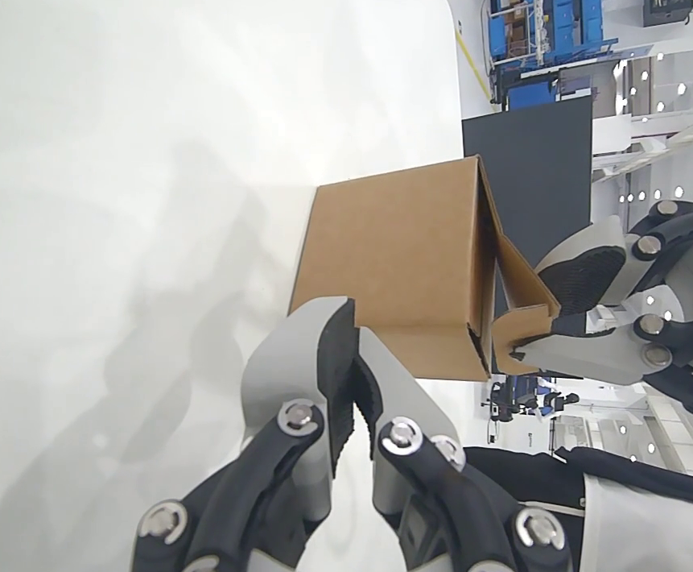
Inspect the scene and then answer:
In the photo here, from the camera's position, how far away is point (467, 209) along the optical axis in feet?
0.561

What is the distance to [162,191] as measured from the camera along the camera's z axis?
0.425 feet

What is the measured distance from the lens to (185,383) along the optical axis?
130mm

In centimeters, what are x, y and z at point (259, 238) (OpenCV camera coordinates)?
(-3.8, -2.0, 17.2)

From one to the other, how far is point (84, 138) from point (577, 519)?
2.800ft

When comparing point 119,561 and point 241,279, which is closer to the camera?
point 119,561

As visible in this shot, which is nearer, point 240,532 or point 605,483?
point 240,532

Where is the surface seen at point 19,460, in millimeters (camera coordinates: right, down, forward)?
(-78, 41, 84)

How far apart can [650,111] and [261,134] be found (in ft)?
26.379

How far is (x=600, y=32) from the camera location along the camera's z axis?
17.782ft

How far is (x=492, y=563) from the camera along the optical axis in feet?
0.184

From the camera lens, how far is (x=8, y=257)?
8.9cm

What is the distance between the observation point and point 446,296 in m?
0.158

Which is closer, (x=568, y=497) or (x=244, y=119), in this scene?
(x=244, y=119)

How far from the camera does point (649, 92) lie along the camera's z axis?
5961 millimetres

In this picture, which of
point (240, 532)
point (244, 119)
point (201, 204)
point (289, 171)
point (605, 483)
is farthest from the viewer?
point (605, 483)

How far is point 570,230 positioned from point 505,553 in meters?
1.112

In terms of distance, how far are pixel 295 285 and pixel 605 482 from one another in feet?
2.540

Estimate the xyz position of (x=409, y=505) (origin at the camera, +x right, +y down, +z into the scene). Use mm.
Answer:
(14, 48, 78)

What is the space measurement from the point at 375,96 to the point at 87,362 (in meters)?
0.266

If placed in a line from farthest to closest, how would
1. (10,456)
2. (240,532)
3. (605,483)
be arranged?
(605,483), (10,456), (240,532)

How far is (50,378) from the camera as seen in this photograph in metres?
0.093

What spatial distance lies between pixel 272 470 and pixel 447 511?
0.036 metres
